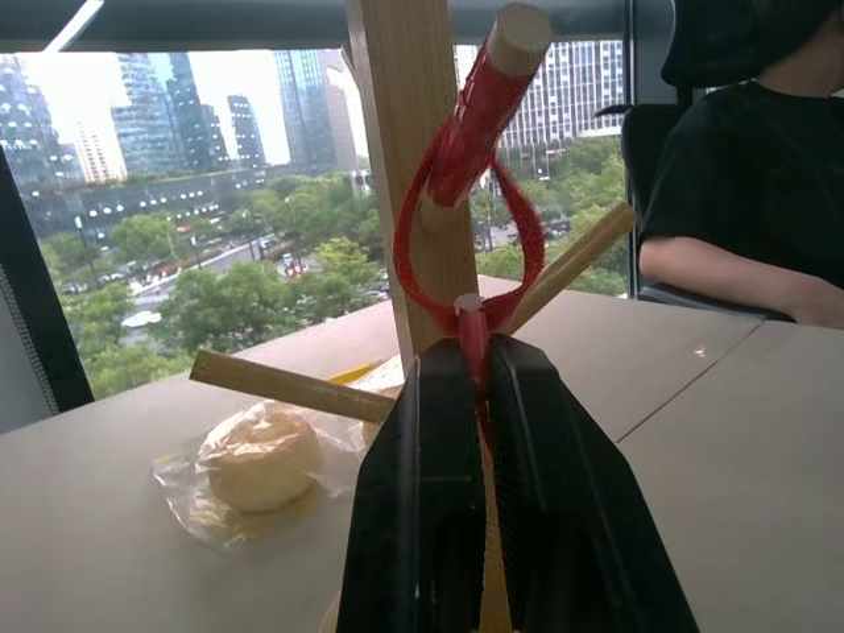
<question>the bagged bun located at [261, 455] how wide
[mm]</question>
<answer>68 millimetres</answer>
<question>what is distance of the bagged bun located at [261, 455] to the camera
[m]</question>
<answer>0.313 metres</answer>
